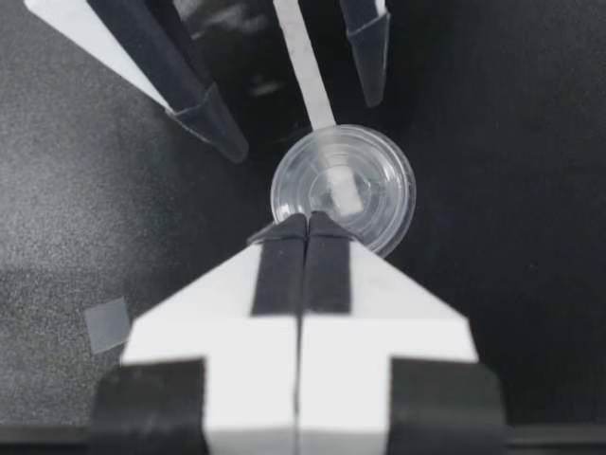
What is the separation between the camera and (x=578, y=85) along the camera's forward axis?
206 mm

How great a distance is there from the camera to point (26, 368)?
0.250 metres

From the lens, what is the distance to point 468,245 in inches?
8.21

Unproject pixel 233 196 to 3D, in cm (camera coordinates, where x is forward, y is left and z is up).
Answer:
(23.6, 2.6, 1.5)

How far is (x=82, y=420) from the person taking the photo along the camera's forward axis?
0.787 feet

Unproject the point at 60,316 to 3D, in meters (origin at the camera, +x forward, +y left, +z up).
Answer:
(0.249, 0.099, -0.033)

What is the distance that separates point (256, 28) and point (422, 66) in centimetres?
7.0

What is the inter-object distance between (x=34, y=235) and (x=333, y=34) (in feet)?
0.495

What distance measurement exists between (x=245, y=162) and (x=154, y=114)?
0.048 m

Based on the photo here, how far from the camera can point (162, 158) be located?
247mm

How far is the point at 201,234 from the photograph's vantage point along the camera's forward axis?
0.237 m

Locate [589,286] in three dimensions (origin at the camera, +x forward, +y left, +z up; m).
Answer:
(0.196, -0.094, -0.016)

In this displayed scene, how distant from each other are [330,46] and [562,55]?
0.274 ft

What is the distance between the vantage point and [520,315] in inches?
7.89

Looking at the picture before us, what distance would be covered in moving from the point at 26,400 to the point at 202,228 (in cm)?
10.3

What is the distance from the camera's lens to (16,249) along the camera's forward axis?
26.0cm

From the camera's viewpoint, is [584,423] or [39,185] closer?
[584,423]

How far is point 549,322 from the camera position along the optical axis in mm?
198

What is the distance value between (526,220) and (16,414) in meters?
0.214

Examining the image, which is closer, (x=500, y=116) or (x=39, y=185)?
(x=500, y=116)
